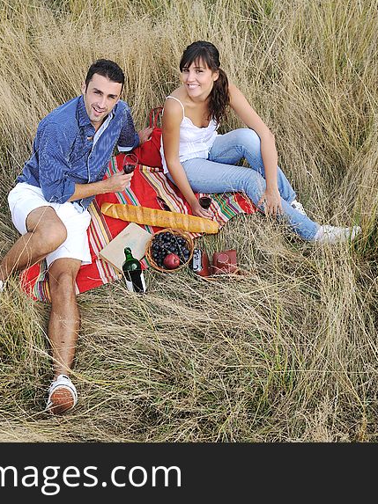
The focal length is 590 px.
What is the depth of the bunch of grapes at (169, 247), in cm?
385.9
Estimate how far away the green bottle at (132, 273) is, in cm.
372.3
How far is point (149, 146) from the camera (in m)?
4.520
